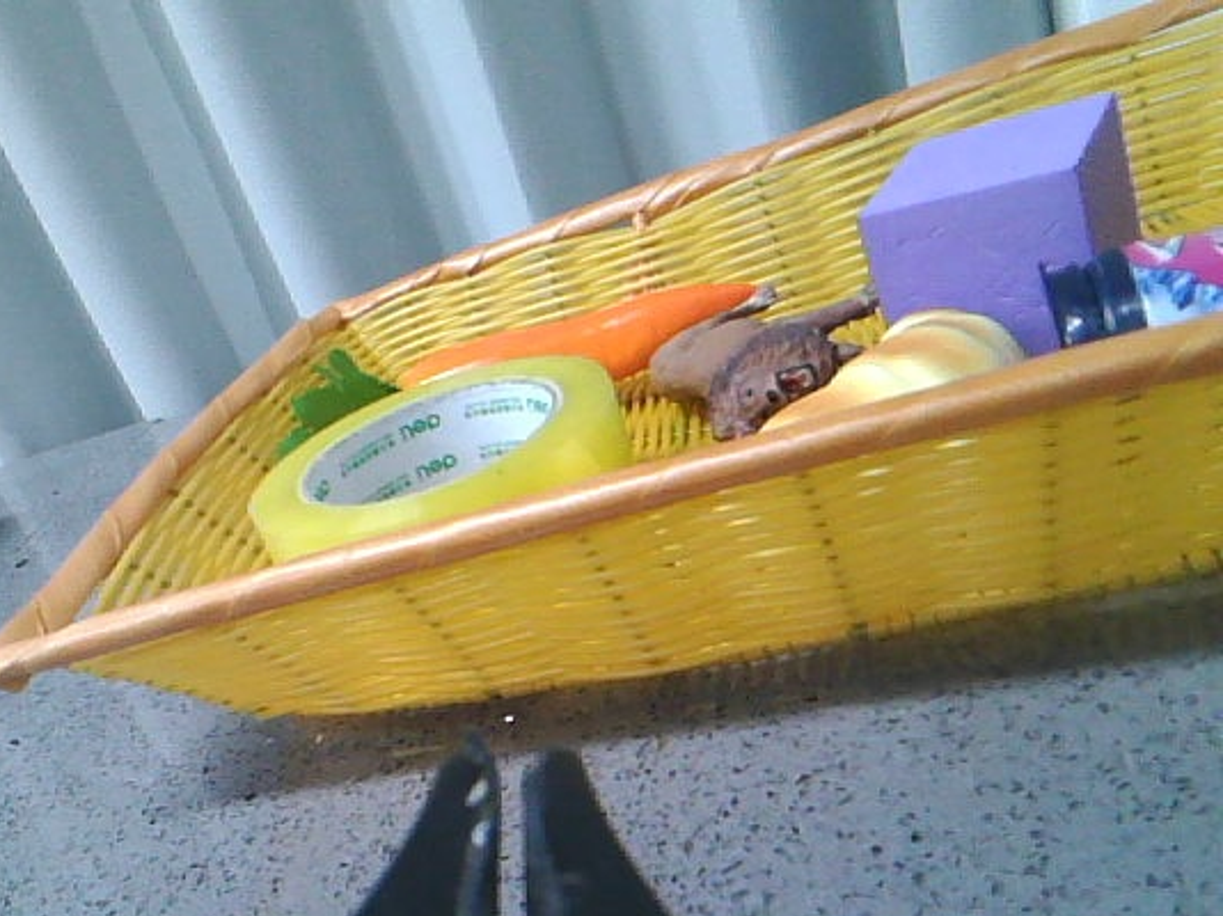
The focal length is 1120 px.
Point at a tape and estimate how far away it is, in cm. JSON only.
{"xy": [438, 454], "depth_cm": 36.9}
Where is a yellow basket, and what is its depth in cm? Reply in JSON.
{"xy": [720, 553], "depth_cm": 23.0}
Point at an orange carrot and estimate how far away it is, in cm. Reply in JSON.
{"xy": [582, 335], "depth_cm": 42.6}
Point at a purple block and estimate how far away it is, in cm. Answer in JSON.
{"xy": [995, 204], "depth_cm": 31.5}
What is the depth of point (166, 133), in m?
0.684
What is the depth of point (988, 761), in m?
0.218
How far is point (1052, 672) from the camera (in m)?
0.233
